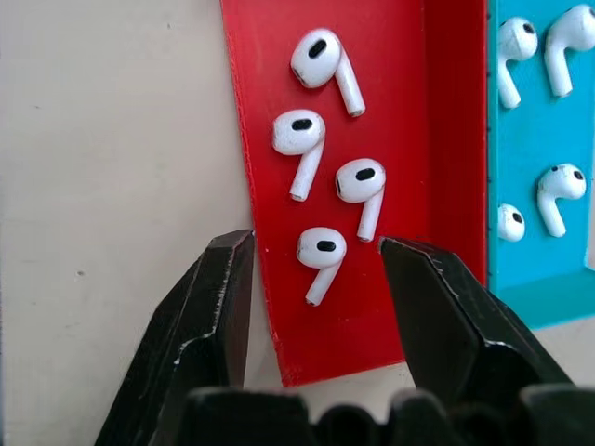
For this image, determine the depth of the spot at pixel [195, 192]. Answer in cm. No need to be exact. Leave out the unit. 13
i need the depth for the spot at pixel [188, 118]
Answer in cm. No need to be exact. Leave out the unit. 12
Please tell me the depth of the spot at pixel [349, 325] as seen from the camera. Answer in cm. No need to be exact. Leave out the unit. 14
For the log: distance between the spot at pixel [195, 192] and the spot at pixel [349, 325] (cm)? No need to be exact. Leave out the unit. 8
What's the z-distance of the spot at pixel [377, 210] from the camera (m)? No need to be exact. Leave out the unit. 0.13
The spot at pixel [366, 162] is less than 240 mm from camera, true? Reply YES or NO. YES.
